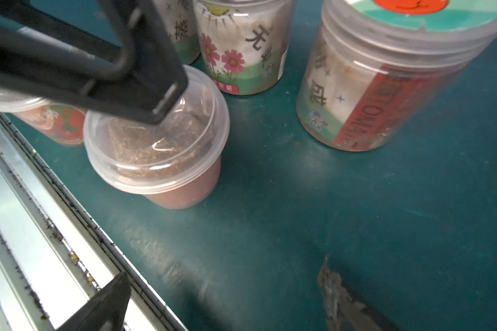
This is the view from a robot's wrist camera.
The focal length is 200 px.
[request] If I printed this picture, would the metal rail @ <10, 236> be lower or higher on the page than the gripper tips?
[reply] higher
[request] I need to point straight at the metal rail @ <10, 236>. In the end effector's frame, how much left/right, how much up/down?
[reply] 169 mm left, then 27 mm down
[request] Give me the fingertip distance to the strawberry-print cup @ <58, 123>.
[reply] ~169 mm
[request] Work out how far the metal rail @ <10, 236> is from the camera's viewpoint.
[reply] ~161 mm
